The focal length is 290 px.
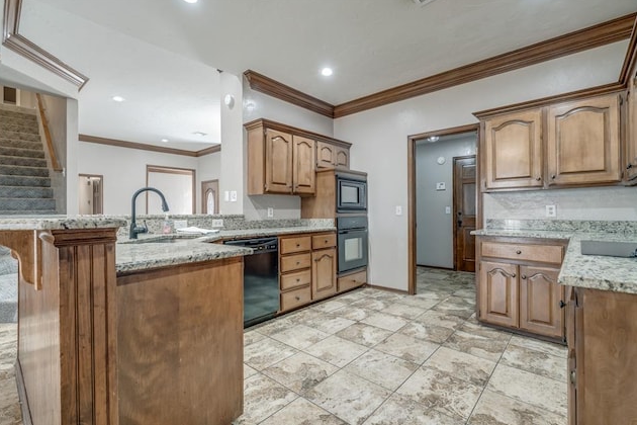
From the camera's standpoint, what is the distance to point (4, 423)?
154 centimetres

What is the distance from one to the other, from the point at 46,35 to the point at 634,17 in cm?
521

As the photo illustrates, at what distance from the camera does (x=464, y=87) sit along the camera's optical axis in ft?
11.1

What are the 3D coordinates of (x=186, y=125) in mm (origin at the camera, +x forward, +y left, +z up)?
(5725, 2591, 1700)

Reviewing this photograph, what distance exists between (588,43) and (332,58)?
2.36m

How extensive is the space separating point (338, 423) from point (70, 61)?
4.37 metres

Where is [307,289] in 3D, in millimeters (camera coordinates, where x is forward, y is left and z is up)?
(3370, 121, -890)

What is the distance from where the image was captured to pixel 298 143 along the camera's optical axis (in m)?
3.68

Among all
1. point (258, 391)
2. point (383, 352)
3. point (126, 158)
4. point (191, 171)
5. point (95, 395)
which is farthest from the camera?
point (191, 171)

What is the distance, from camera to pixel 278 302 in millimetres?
3041

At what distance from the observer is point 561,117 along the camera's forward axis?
2.52 meters

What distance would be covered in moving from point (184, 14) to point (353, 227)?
2889mm

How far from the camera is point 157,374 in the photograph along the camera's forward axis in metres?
1.13

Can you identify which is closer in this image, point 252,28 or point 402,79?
point 252,28

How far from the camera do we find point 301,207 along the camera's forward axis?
163 inches

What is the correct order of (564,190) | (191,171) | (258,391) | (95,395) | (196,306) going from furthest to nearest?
(191,171) > (564,190) > (258,391) > (196,306) > (95,395)

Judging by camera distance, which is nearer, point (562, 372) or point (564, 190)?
point (562, 372)

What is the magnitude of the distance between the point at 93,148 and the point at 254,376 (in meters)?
6.78

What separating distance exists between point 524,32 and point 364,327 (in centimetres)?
309

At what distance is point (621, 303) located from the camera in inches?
31.1

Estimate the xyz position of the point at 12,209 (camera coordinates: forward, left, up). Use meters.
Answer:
(4.13, 4.33, 0.04)

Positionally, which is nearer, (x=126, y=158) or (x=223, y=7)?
(x=223, y=7)

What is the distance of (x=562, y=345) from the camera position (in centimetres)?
237
